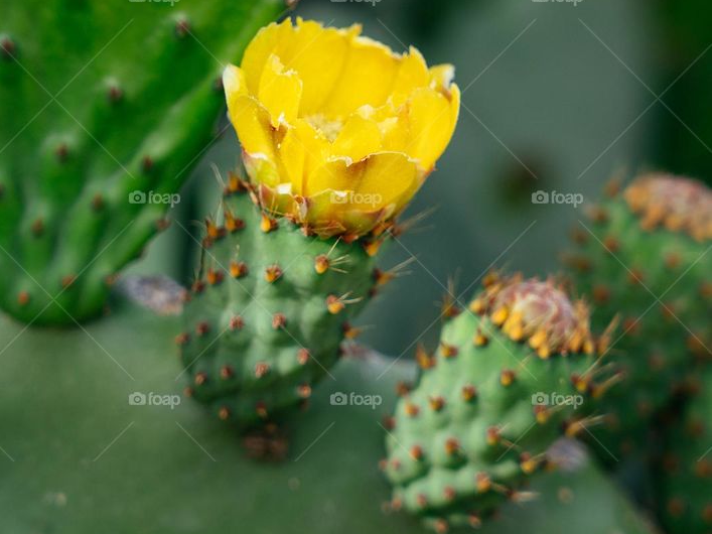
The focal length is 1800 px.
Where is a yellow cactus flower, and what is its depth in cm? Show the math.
Position in the image: (336, 124)
Endpoints: (224, 80), (432, 162)
Size in pixels = sqrt((432 - 224)^2 + (162 - 80)^2) = 224 px
True size: about 4.7 cm
Depth = focal length * true size / size in pixels = 1800 * 4.7 / 224 = 37.8 cm
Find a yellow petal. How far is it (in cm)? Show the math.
Position in the image: (319, 60)
Endpoints: (308, 115), (325, 27)
Size in pixels = sqrt((325 - 308)^2 + (115 - 27)^2) = 90 px
True size: about 2.0 cm
Depth = focal length * true size / size in pixels = 1800 * 2.0 / 90 = 40.0 cm
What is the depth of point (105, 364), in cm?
41.8
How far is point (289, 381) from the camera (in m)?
0.403
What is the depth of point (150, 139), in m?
0.415
